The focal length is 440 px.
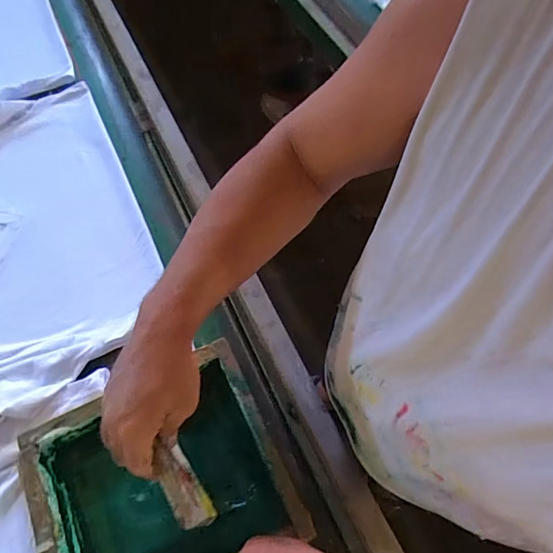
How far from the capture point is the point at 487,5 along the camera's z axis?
0.24 meters

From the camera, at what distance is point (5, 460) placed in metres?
0.53

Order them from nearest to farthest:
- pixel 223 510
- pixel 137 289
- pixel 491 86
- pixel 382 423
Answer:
pixel 491 86
pixel 382 423
pixel 223 510
pixel 137 289

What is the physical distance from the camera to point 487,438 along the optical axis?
310 millimetres

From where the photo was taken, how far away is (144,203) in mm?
715

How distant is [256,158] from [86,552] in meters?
0.47

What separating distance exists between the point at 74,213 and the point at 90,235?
51 millimetres

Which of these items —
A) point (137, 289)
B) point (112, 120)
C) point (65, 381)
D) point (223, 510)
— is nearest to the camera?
point (223, 510)

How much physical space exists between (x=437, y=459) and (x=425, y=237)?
0.601 feet

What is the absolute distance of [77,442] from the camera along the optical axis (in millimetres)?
536

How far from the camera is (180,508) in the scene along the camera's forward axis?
407mm

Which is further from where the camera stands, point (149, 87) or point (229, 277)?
point (149, 87)

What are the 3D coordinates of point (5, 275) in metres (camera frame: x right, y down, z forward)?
(-0.400, -0.003, 0.647)

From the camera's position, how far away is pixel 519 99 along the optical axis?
0.24 m

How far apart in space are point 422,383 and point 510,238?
144 mm

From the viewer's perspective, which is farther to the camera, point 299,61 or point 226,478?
point 299,61

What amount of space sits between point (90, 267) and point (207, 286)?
0.31m

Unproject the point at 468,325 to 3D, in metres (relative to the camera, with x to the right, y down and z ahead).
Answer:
(0.130, 0.033, 0.300)

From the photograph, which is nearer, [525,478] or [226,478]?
[525,478]

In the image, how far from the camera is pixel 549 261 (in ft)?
0.79

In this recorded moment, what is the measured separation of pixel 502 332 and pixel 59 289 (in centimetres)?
58.2

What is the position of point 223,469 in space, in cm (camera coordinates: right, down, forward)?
(-6.2, 22.5, 52.2)

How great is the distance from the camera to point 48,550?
0.46 meters
